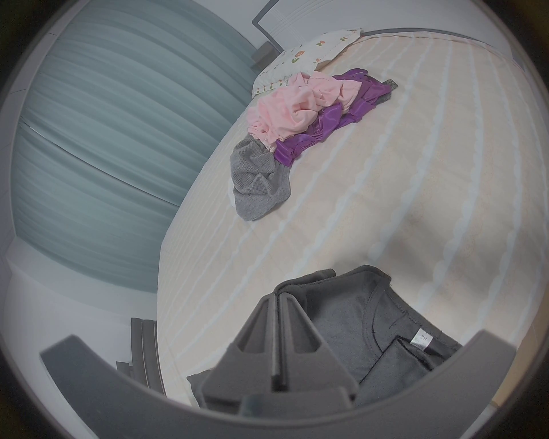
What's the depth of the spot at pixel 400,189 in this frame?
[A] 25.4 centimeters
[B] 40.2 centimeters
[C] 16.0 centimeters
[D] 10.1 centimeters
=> [C]
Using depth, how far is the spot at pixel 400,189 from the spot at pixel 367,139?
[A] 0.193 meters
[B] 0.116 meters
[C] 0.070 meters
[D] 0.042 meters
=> [B]
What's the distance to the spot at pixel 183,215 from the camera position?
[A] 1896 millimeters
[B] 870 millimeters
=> [B]
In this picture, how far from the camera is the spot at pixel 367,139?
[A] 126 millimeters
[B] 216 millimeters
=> [B]
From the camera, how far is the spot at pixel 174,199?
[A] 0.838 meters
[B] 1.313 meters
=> [B]
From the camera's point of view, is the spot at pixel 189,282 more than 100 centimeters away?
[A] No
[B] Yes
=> [A]
